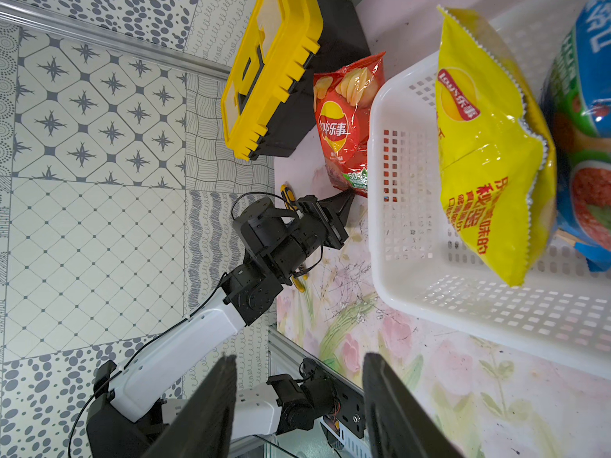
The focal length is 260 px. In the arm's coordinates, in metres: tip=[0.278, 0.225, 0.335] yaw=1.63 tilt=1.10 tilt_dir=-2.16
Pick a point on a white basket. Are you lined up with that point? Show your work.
White basket: at (590, 321)
Going straight down, the gripper lands at: (561, 296)
Error right in the image ≈ 0.023 m
Error up in the image ≈ -0.013 m
Image right, in the arm's axes = (cos(yaw), sin(yaw)) = (cos(1.63), sin(1.63)) = (-0.059, 0.998)
Image up, in the arm's axes = (-sin(yaw), cos(yaw)) = (-0.998, -0.059)
Move = error right × image right + error up × image up = 0.023 × (-0.059, 0.998) + (-0.013) × (-0.998, -0.059) = (0.012, 0.024) m
Target = tip + move = (0.278, 0.225) + (0.012, 0.024) = (0.290, 0.249) m
Distance to move = √(0.012² + 0.024²) = 0.027 m
Lined up (within 0.02 m)? 0.027 ≥ 0.02, so no
